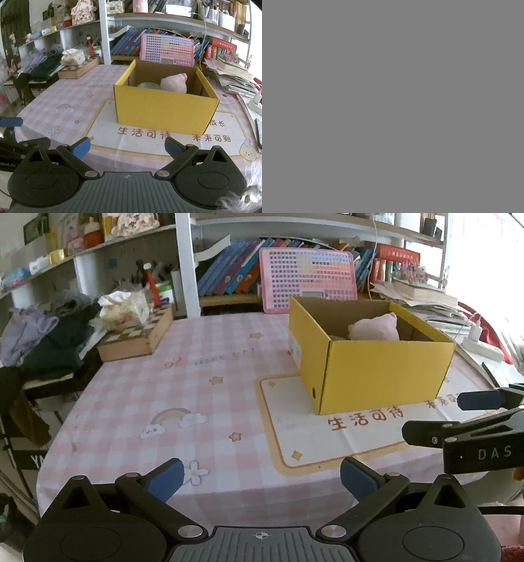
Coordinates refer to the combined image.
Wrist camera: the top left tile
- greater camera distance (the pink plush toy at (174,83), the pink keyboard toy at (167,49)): pink keyboard toy
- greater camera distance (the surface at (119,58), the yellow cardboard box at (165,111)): surface at (119,58)
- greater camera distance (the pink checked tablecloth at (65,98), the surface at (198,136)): pink checked tablecloth at (65,98)
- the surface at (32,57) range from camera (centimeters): 61.9
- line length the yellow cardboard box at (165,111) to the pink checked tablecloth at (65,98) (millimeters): 389
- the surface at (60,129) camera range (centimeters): 32.2
